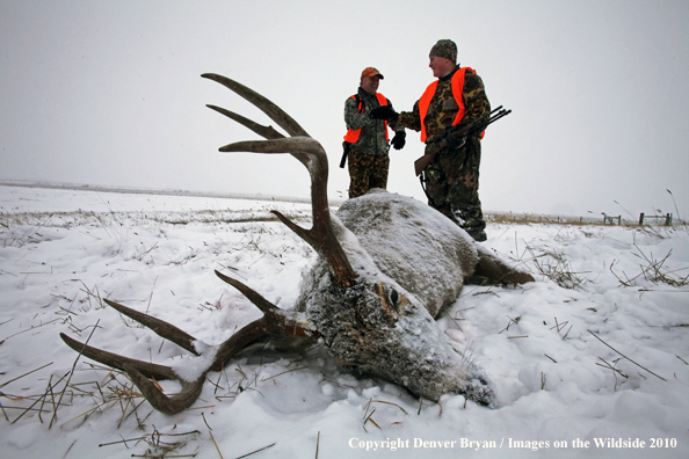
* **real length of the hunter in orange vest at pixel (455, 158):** 6ft
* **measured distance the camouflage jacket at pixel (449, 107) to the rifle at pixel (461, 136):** 1ft
